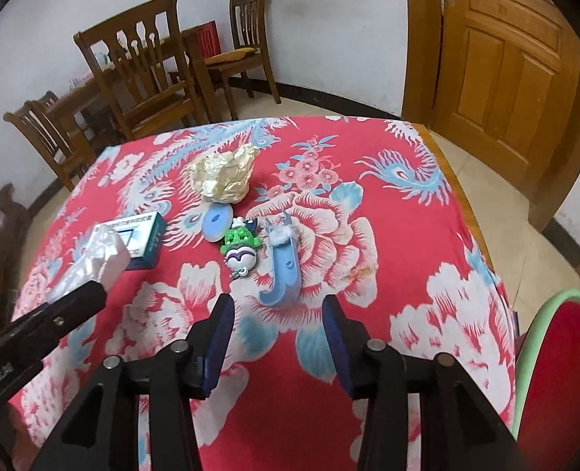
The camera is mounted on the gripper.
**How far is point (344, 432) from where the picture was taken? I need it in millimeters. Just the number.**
98

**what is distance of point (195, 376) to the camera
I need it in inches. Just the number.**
2.6

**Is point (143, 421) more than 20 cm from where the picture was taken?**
no

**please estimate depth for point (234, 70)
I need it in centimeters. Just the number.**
120.5

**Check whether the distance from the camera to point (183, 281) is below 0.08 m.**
no

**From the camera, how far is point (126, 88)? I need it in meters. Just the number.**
0.671

